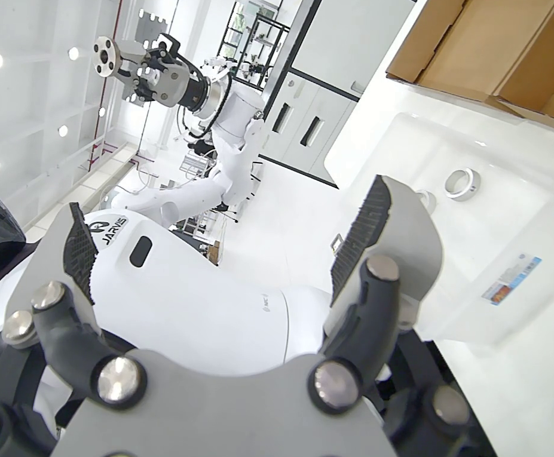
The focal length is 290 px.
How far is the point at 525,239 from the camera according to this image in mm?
268

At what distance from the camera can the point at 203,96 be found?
46.9cm

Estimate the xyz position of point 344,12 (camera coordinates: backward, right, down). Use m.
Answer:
(-0.893, 0.226, -0.713)

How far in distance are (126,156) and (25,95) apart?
2.519m

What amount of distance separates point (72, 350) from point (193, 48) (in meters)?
6.886

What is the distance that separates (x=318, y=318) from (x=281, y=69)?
859mm

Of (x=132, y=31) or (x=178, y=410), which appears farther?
(x=132, y=31)

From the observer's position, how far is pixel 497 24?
18.07 inches

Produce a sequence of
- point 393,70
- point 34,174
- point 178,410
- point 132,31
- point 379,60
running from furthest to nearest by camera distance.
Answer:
point 132,31, point 34,174, point 379,60, point 393,70, point 178,410

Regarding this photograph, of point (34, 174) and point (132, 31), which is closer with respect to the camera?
point (34, 174)

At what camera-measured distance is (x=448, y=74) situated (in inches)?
21.19

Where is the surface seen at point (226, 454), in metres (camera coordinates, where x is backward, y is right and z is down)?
(-0.052, -0.009, 0.038)

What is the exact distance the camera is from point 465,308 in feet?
0.985

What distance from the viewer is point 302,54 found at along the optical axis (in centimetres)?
94.7

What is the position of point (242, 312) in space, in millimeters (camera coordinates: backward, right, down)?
(-473, -62, 133)

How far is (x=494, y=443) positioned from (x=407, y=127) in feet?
1.336

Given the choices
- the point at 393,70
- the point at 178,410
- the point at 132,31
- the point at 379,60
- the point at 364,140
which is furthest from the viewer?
the point at 132,31

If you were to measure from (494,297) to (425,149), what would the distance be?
32.6cm

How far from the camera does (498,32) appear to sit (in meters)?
0.456

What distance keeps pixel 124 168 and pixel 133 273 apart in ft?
21.759

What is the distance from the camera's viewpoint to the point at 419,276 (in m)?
0.090

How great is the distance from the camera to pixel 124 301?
0.362 m
